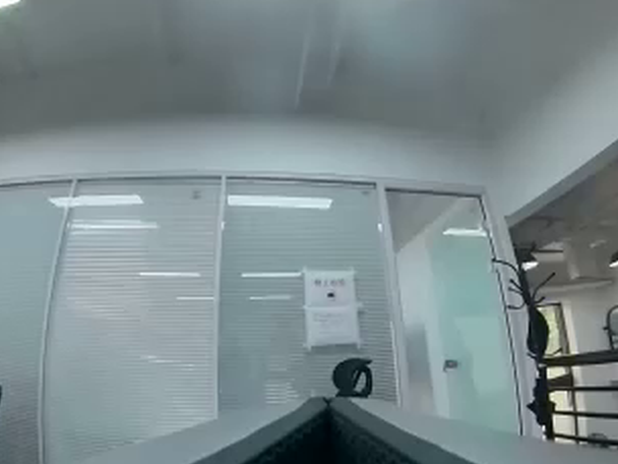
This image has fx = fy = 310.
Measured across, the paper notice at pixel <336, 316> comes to 34 cm.
